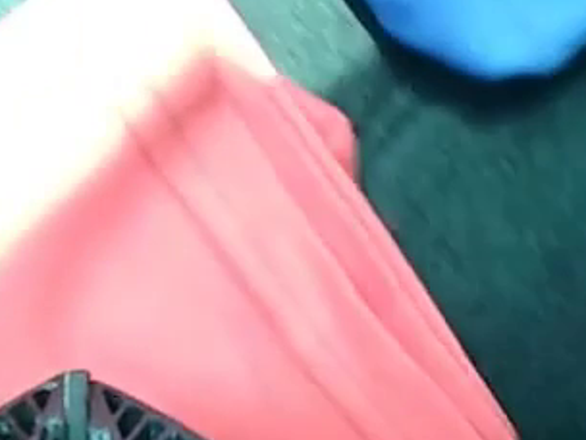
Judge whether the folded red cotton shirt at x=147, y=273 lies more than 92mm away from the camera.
yes
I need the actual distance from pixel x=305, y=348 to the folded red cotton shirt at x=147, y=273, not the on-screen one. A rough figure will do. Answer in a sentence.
Pixel x=305, y=348 and the folded red cotton shirt at x=147, y=273 are 35mm apart.
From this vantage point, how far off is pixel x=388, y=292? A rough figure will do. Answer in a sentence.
The depth of pixel x=388, y=292 is 178mm.
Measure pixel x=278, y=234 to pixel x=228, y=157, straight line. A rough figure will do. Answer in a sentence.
The 3D distance between pixel x=278, y=234 and pixel x=228, y=157 comes to 18mm.
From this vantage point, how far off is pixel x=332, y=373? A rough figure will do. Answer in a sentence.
Pixel x=332, y=373 is at a depth of 177mm.
